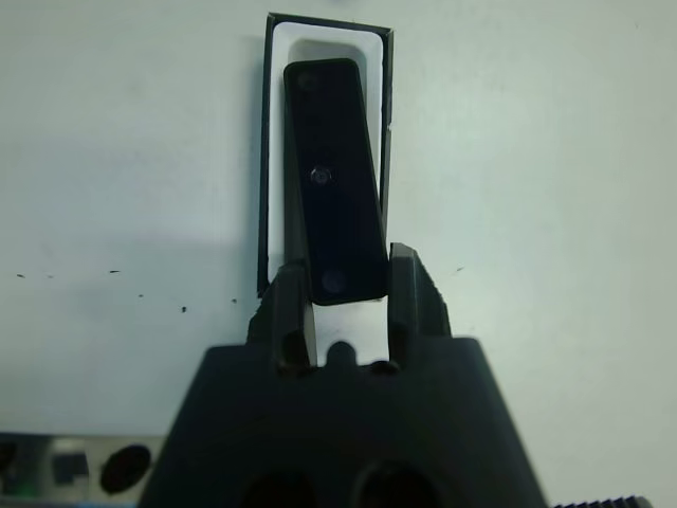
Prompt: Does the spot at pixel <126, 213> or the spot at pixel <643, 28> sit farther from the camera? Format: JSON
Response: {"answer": "spot at pixel <643, 28>"}

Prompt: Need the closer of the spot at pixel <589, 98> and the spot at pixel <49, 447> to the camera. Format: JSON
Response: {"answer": "spot at pixel <49, 447>"}

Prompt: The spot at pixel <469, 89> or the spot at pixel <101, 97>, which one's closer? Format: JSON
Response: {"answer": "spot at pixel <101, 97>"}

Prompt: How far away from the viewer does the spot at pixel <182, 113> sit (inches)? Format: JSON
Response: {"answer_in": 5.2}

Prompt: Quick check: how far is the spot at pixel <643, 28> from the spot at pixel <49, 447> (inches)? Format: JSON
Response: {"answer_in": 14.0}

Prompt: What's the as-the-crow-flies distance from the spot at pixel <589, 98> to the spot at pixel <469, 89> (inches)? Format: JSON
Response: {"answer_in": 2.6}

